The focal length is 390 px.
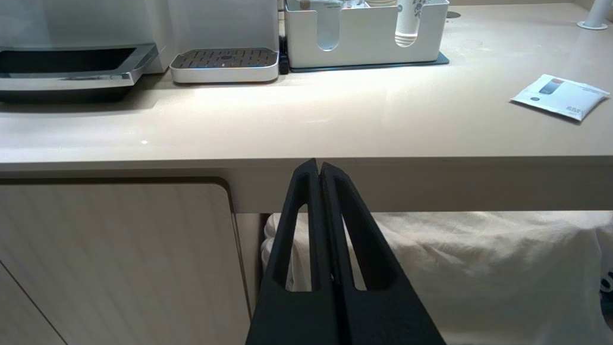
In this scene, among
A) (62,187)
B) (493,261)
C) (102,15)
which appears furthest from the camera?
(493,261)

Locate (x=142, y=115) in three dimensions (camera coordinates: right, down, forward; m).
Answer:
(-0.253, -0.088, 0.592)

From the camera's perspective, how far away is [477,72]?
2.341 ft

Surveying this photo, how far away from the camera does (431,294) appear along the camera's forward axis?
826mm

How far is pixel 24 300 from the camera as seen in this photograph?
68.3 cm

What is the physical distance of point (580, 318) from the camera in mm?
807

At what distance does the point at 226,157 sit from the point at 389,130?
0.755ft

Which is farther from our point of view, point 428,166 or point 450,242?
point 450,242

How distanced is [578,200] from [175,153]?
55.6 cm

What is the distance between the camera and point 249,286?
2.293 feet

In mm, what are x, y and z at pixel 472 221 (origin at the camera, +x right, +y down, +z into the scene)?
(353, 105, 836)

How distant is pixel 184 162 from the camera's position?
1.639ft

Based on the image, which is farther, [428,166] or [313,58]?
[313,58]

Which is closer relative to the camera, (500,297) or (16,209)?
(16,209)

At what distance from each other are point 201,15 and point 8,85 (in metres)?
0.329

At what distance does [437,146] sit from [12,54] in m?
0.712

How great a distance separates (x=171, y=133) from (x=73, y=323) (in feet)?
1.585

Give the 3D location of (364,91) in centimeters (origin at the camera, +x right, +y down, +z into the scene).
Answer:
(9.5, -13.2, 65.2)

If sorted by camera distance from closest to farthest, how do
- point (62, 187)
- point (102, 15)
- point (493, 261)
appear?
1. point (62, 187)
2. point (102, 15)
3. point (493, 261)

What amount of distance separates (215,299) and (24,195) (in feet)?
1.120

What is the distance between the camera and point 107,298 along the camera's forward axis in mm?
673

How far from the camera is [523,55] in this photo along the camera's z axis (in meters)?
0.772

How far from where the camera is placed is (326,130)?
1.825ft
